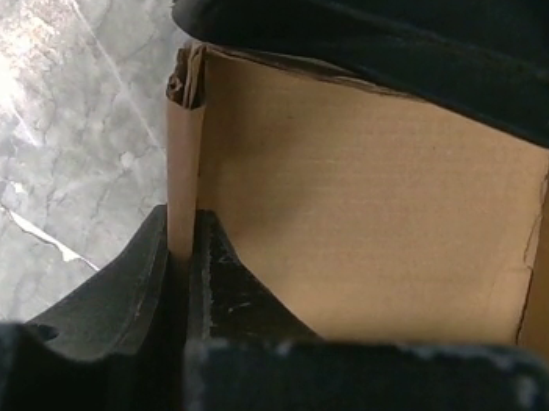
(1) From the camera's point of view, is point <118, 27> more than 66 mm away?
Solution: yes
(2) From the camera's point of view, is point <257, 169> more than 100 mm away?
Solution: yes
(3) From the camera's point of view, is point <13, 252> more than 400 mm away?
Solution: no
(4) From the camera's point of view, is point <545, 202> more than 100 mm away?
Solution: yes
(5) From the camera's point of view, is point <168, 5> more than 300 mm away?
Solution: no
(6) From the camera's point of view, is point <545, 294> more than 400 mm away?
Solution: no
